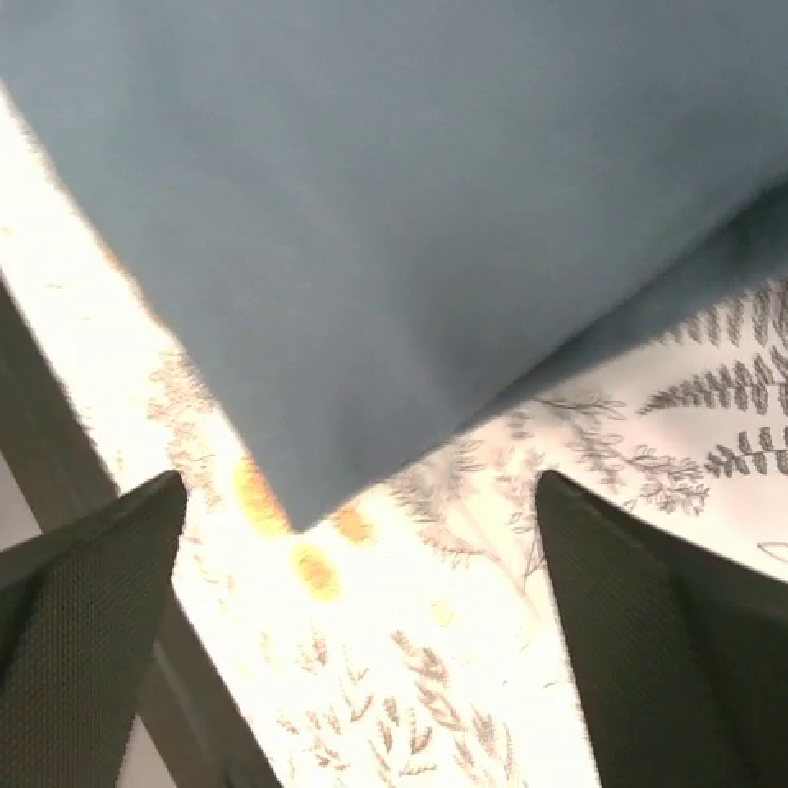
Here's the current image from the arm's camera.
> does the blue fabric @ <394, 212> fall within 5 cm of gripper tips
no
